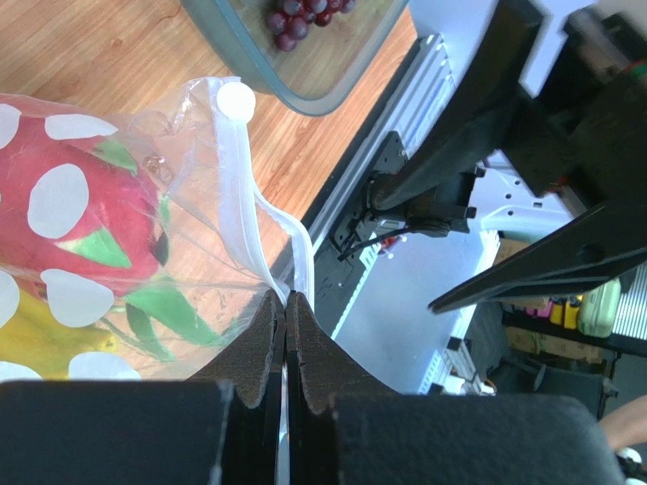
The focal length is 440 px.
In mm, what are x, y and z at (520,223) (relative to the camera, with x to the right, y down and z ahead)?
(207, -20, 480)

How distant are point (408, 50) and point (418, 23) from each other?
0.303 ft

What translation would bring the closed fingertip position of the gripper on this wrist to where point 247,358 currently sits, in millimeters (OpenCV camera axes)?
(-3, 3, -61)

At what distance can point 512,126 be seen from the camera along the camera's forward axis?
233 millimetres

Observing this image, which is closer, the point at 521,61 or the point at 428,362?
the point at 521,61

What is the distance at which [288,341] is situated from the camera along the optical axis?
101 millimetres

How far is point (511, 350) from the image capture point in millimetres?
4159

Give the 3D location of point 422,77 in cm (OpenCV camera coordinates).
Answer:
(15.2, -25.7, 69.5)

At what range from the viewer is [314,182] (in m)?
0.526

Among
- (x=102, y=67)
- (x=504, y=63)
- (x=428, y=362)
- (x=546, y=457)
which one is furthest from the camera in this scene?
(x=428, y=362)

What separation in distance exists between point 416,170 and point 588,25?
91 millimetres

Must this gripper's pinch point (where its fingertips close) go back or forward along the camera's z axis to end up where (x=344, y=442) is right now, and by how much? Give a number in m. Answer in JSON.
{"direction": "back", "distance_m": 0.116}

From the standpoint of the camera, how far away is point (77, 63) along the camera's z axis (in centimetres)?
29.5

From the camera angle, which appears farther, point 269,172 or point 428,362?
point 428,362

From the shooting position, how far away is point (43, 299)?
0.554 ft

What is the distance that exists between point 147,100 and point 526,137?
27.5cm

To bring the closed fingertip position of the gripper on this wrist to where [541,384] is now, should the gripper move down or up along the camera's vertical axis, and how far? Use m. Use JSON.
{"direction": "down", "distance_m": 0.924}

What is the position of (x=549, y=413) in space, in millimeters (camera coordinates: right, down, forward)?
(17, 13, 33)

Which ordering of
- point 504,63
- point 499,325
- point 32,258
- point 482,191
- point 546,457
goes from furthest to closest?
point 499,325 → point 482,191 → point 504,63 → point 32,258 → point 546,457

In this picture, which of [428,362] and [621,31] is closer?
[621,31]

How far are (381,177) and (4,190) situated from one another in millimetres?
485

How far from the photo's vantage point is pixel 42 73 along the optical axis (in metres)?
0.279

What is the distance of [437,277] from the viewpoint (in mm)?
846

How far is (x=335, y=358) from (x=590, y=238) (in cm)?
13.7

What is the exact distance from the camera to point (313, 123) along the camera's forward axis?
1.675 feet

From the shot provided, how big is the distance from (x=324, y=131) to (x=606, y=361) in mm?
4200

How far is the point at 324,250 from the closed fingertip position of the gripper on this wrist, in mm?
401
